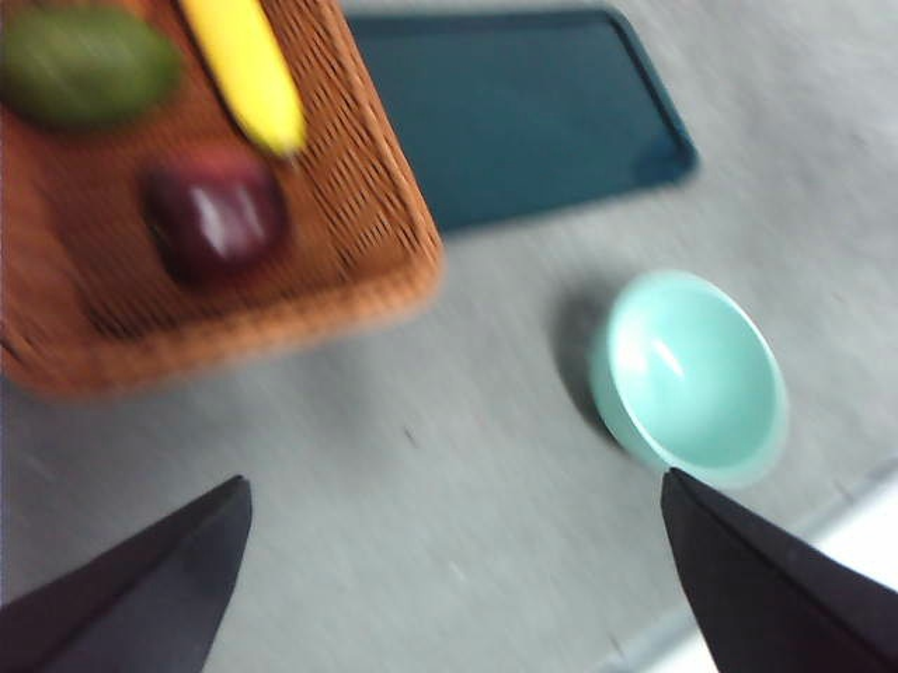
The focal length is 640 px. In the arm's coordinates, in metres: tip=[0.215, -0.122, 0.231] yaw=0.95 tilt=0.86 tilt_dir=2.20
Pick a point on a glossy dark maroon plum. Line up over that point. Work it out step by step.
Glossy dark maroon plum: pixel (213, 199)
Where the gripper would land: (308, 581)
Error right in the image ≈ -0.066 m
Error up in the image ≈ 0.152 m
Image right, in the arm's axes = (cos(yaw), sin(yaw)) = (cos(0.95), sin(0.95)) = (0.582, 0.813)
Image up, in the arm's axes = (-sin(yaw), cos(yaw)) = (-0.813, 0.582)
Move = error right * image right + error up * image up = -0.066 * (0.582, 0.813) + 0.152 * (-0.813, 0.582) = (-0.162, 0.035) m
Target = tip + move = (0.215, -0.122) + (-0.162, 0.035) = (0.053, -0.087) m
Length of the move = sqrt((-0.162)^2 + 0.035^2) = 0.166 m
Lined up before the move (within 0.02 m)? 0.166 >= 0.02, so no
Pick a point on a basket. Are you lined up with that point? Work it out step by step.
Basket: pixel (98, 321)
Where the gripper would land: (308, 581)
Error right in the image ≈ -0.110 m
Error up in the image ≈ 0.112 m
Image right, in the arm's axes = (cos(yaw), sin(yaw)) = (cos(0.95), sin(0.95)) = (0.582, 0.813)
Image up, in the arm's axes = (-sin(yaw), cos(yaw)) = (-0.813, 0.582)
Move = error right * image right + error up * image up = -0.110 * (0.582, 0.813) + 0.112 * (-0.813, 0.582) = (-0.155, -0.024) m
Target = tip + move = (0.215, -0.122) + (-0.155, -0.024) = (0.060, -0.146) m
Length of the move = sqrt((-0.155)^2 + (-0.024)^2) = 0.157 m
Lined up (within 0.02 m)? 0.157 >= 0.02, so no
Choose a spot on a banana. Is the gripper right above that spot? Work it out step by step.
Banana: pixel (232, 28)
Where the gripper would land: (308, 581)
Error right in the image ≈ -0.073 m
Error up in the image ≈ 0.261 m
Image right, in the arm's axes = (cos(yaw), sin(yaw)) = (cos(0.95), sin(0.95)) = (0.582, 0.813)
Image up, in the arm's axes = (-sin(yaw), cos(yaw)) = (-0.813, 0.582)
Move = error right * image right + error up * image up = -0.073 * (0.582, 0.813) + 0.261 * (-0.813, 0.582) = (-0.255, 0.093) m
Target = tip + move = (0.215, -0.122) + (-0.255, 0.093) = (-0.040, -0.029) m
Length of the move = sqrt((-0.255)^2 + 0.093^2) = 0.271 m
Lined up (within 0.02 m)? 0.271 >= 0.02, so no
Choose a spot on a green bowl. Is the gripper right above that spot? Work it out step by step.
Green bowl: pixel (684, 370)
Where the gripper would land: (308, 581)
Error right in the image ≈ 0.232 m
Error up in the image ≈ 0.134 m
Image right, in the arm's axes = (cos(yaw), sin(yaw)) = (cos(0.95), sin(0.95)) = (0.582, 0.813)
Image up, in the arm's axes = (-sin(yaw), cos(yaw)) = (-0.813, 0.582)
Move = error right * image right + error up * image up = 0.232 * (0.582, 0.813) + 0.134 * (-0.813, 0.582) = (0.026, 0.267) m
Target = tip + move = (0.215, -0.122) + (0.026, 0.267) = (0.241, 0.145) m
Length of the move = sqrt(0.026^2 + 0.267^2) = 0.268 m
Lined up (within 0.02 m)? 0.268 >= 0.02, so no
